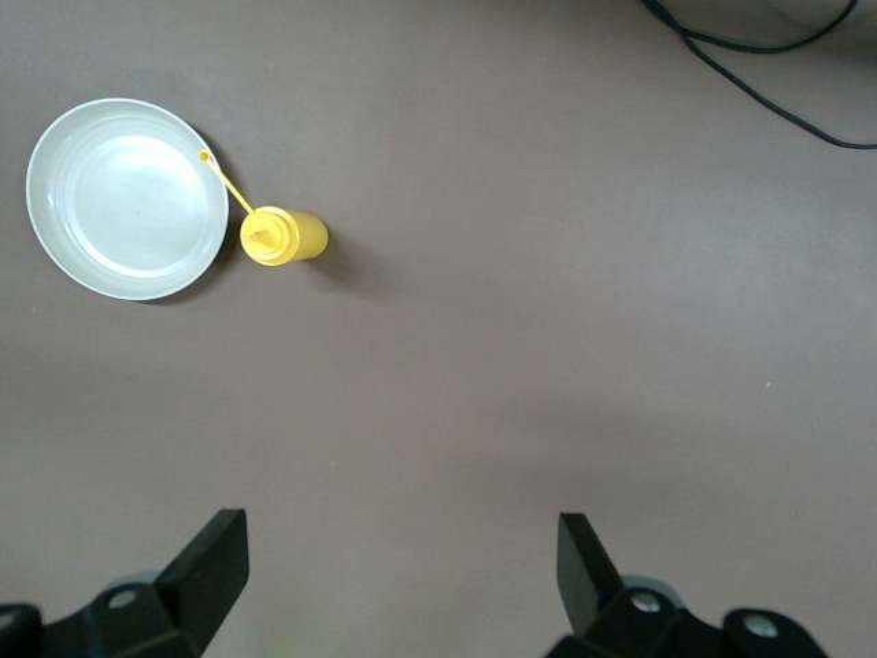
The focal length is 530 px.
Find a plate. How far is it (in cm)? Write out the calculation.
Position in the image: (129, 213)
Edge pixels: (127, 99), (127, 299)
Apparent size = 299 − 99 = 200 px
Real size ≈ 19.9 cm
Depth = focal length × real size / apparent size = 530 × 19.9 / 200 = 52.7 cm
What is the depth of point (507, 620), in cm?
64.5
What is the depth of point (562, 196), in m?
0.569
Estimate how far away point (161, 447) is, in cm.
59.7
